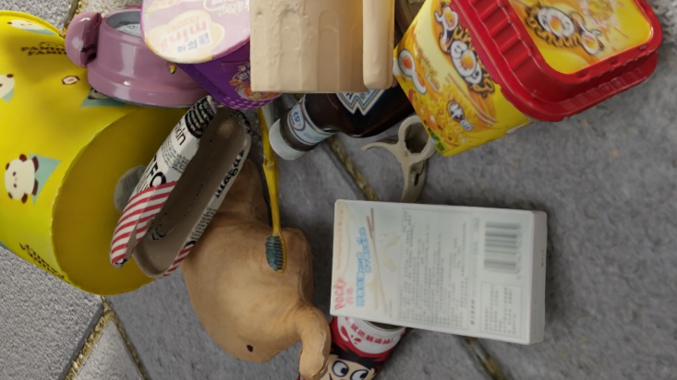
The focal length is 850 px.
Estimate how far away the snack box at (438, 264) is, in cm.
58.5
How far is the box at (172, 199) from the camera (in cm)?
71.6
